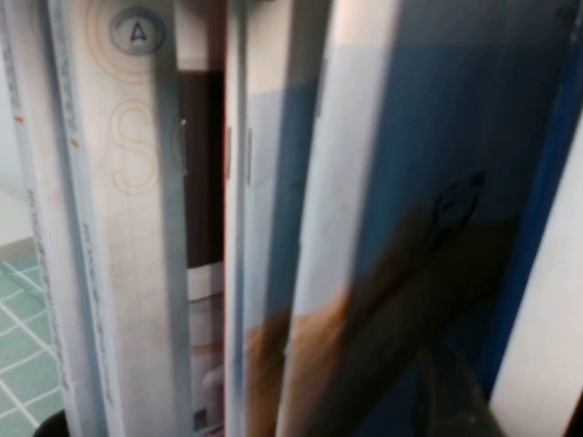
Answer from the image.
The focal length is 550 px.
Prompt: What's the distance from my viewpoint to pixel (85,330) in inches?
Response: About 6.4 in

Prompt: Estimate depth: pixel (156,51). (Unit: inches)
Response: About 5.0 in

Prompt: What's the range from the camera to pixel (219,156) in inches?
Response: About 5.2 in

Prompt: Figure out whether pixel (80,241) or pixel (216,110) is nearer the camera.
Response: Pixel (216,110)

Prompt: Guess how far pixel (62,102) is from the lens. (Unit: inches)
Response: About 5.3 in

Prompt: What is the distance between pixel (62,102) and pixel (156,51), measured point to point in inches?
Response: About 1.1 in

Prompt: Along the viewing direction, how far away is pixel (111,135) in inches?
Response: About 5.1 in

Prompt: What is the true 3D distance from pixel (216,110) to pixel (80,241) in inches?
Response: About 2.2 in

